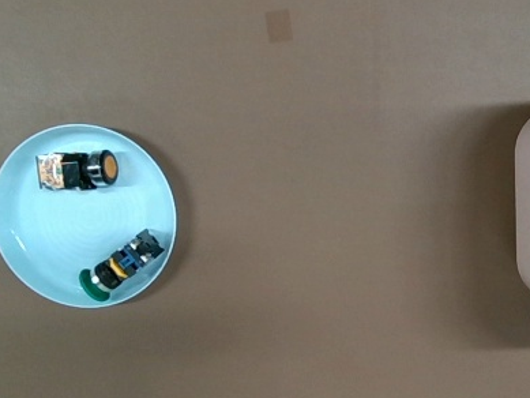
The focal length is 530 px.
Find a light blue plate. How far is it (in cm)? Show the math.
Pixel: (51, 233)
Opposite edges: (16, 148), (149, 282)
Size in the image = sqrt((149 - 16)^2 + (282 - 148)^2) = 189 px
True size: about 18.4 cm
Depth = focal length * true size / size in the image = 530 * 18.4 / 189 = 51.6 cm
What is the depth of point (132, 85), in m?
0.525
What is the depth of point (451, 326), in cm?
56.2
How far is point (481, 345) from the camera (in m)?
0.566
